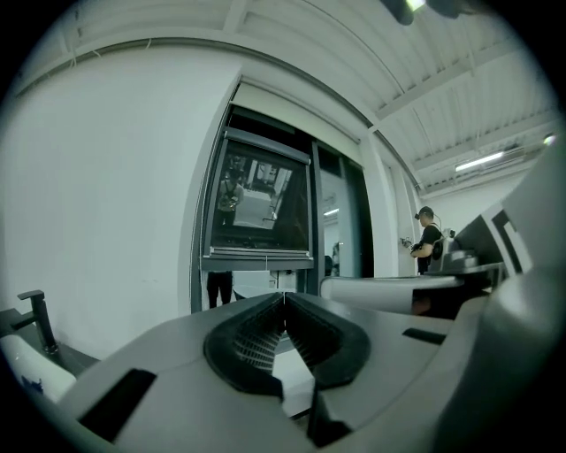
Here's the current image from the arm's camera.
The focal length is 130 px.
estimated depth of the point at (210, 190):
25.1 inches
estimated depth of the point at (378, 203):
43.2 inches
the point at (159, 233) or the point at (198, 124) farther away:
The point at (198, 124)
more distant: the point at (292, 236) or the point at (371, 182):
The point at (371, 182)
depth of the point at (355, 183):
51.7 inches
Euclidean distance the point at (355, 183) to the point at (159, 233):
63.2 inches
